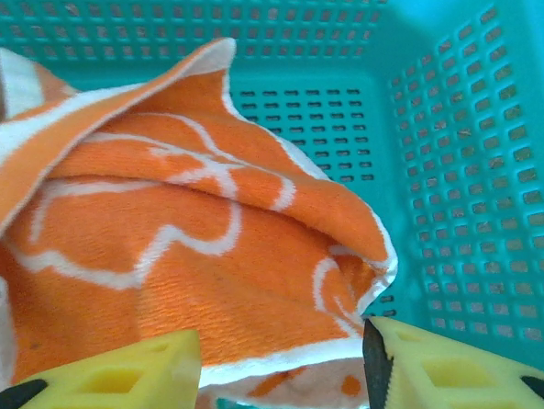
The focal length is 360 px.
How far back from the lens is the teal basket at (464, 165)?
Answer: around 19.8 centimetres
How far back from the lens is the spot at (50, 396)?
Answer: around 6.2 centimetres
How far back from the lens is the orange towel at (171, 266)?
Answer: around 12.8 centimetres
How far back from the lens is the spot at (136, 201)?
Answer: around 13.7 centimetres
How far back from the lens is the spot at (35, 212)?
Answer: around 13.1 centimetres
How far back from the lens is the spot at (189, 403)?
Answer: around 8.6 centimetres
